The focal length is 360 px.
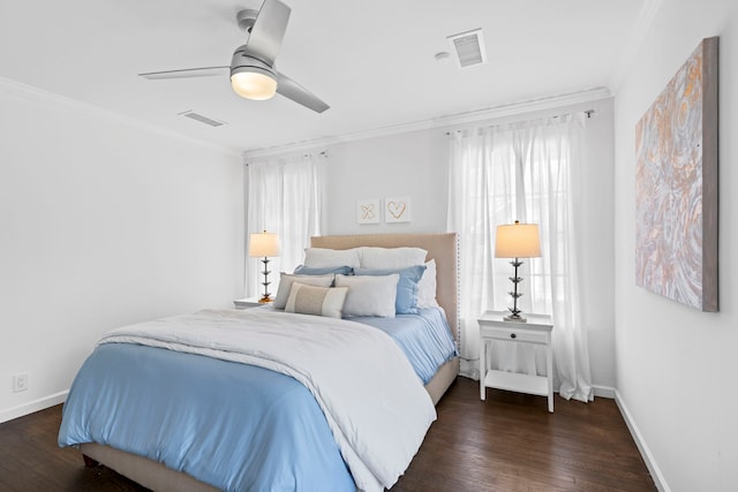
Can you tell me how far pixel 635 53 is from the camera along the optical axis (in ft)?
7.79

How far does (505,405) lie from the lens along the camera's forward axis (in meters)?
2.97

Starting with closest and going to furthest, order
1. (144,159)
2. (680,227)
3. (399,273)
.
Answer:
1. (680,227)
2. (399,273)
3. (144,159)

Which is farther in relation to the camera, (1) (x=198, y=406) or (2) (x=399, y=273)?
(2) (x=399, y=273)

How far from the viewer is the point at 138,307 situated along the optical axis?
146 inches

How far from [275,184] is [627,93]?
3.78 metres

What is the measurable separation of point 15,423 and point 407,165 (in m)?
4.01

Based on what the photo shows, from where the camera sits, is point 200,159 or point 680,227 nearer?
point 680,227

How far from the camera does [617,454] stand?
7.34 feet

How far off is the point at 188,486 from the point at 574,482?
200 centimetres

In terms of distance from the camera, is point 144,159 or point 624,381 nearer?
point 624,381

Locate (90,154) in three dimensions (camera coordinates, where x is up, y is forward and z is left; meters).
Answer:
(0.84, 3.34, 2.58)

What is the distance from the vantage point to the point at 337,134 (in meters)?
4.25

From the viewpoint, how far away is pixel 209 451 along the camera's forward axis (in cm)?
151

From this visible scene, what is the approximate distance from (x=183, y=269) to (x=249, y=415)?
3.23 meters

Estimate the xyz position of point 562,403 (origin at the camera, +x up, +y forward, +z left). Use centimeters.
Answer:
(-130, 297, -159)

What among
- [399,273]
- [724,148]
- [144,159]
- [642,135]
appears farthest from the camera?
[144,159]

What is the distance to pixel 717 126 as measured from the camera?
1315 millimetres

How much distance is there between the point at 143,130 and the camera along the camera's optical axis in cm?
378

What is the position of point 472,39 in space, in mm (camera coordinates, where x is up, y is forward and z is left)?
(1351, 2361, -676)

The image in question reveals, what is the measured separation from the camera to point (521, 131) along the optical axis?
3350 millimetres

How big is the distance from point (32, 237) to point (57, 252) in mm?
207

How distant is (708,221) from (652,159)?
76cm
